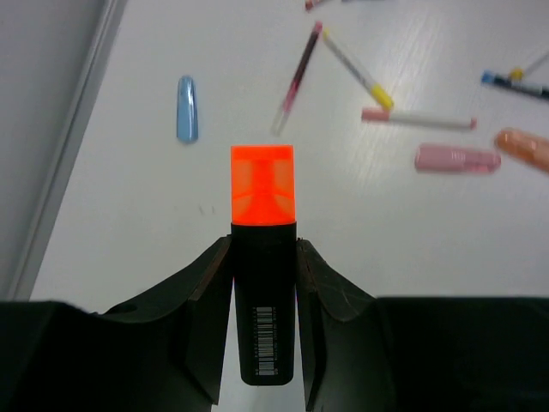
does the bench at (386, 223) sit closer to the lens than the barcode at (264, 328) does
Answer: No
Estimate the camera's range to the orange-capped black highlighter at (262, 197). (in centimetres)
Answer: 13.1
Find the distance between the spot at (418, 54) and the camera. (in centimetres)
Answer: 38.1
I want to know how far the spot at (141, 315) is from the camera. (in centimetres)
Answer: 6.8
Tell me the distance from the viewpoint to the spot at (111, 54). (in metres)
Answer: 0.480
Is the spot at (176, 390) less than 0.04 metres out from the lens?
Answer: No
